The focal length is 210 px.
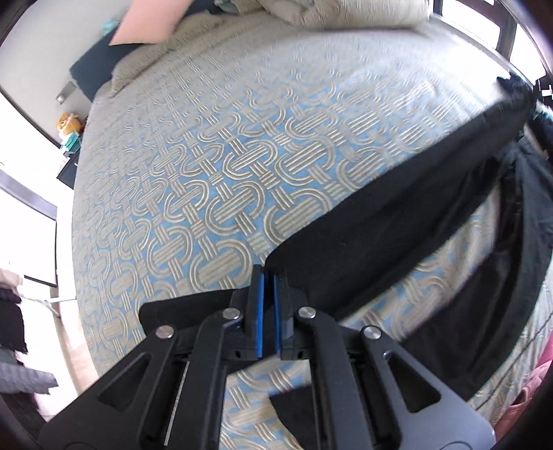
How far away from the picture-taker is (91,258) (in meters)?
0.317

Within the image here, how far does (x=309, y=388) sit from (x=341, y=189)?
236 mm

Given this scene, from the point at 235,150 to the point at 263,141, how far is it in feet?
0.148

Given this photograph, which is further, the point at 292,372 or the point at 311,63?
the point at 311,63

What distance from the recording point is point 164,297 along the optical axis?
0.252 metres

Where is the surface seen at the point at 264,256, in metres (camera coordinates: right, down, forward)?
(-0.004, 0.041, 0.243)

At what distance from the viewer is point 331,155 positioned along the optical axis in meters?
0.273

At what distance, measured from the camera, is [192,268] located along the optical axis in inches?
10.17

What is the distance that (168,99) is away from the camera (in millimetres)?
453

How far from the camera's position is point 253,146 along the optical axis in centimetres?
30.9

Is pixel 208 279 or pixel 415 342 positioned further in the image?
pixel 208 279

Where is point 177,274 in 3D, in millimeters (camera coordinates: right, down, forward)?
(-122, 71, 260)

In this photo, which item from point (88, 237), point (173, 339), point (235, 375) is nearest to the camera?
point (173, 339)

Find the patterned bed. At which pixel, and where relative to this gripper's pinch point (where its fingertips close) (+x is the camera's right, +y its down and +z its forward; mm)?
(207, 156), offset (-98, -139, 194)

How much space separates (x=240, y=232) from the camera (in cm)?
26.2

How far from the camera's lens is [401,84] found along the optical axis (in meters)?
0.306

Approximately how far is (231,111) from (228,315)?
374 mm

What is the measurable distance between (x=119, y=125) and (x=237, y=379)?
0.706m
